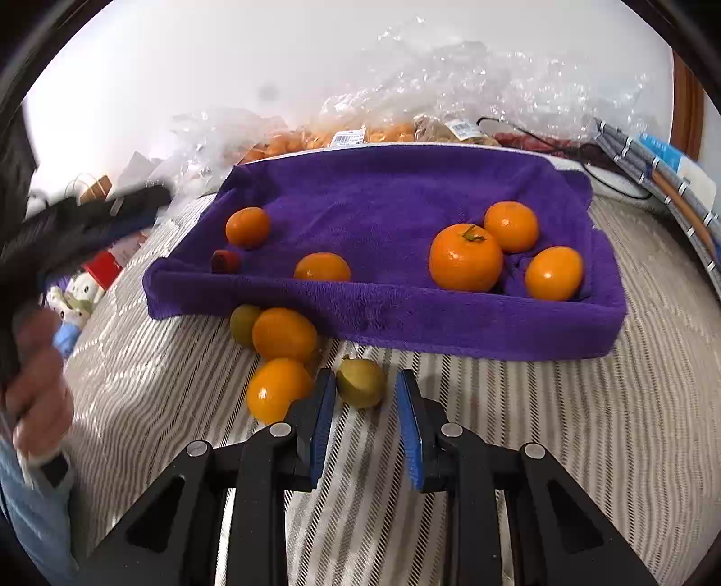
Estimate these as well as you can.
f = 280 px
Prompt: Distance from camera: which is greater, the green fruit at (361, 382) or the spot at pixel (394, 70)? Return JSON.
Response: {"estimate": "spot at pixel (394, 70)"}

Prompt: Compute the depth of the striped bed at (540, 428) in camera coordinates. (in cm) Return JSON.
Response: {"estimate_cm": 10}

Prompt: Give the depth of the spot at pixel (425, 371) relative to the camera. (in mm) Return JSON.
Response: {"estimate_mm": 138}

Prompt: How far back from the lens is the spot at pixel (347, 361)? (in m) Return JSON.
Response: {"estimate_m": 0.12}

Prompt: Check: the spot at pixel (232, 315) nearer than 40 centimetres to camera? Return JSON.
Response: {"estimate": true}

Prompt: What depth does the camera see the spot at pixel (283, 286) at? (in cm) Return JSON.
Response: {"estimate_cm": 14}

